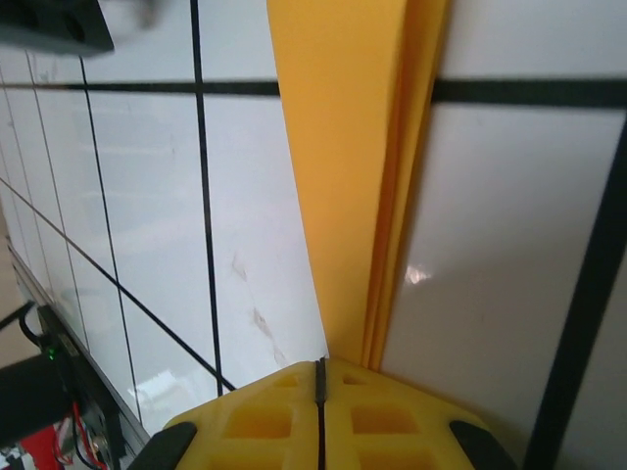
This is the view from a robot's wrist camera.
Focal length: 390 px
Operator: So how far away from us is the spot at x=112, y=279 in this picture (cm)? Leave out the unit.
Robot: 21.5
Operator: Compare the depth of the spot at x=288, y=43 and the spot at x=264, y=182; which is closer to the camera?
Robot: spot at x=288, y=43
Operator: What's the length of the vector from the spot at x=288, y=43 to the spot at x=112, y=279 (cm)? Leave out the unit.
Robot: 18.6
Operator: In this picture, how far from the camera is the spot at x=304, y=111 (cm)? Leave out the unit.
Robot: 7.8
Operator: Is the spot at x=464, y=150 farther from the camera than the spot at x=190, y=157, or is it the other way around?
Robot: spot at x=190, y=157
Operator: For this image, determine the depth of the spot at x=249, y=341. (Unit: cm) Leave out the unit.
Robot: 12.2
